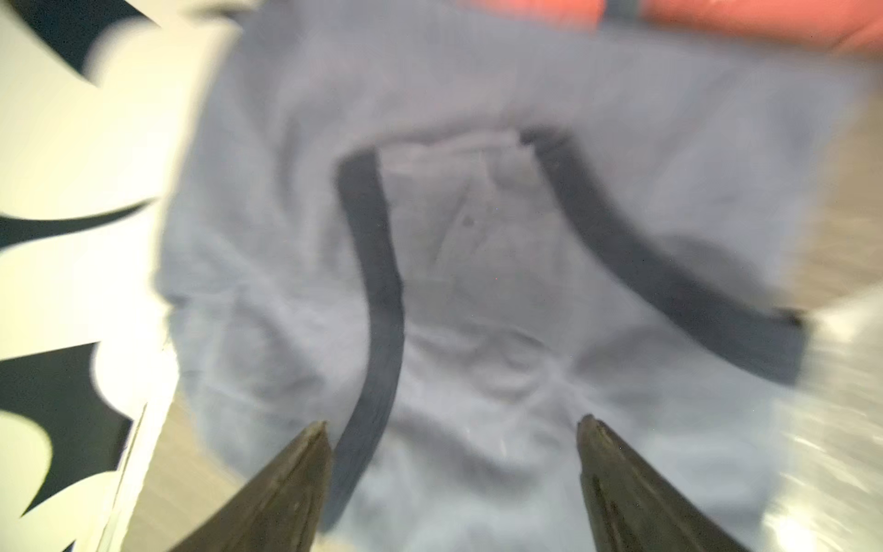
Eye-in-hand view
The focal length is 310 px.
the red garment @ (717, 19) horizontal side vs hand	right
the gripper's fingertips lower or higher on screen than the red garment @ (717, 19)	lower
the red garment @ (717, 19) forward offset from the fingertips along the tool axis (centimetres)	9.1
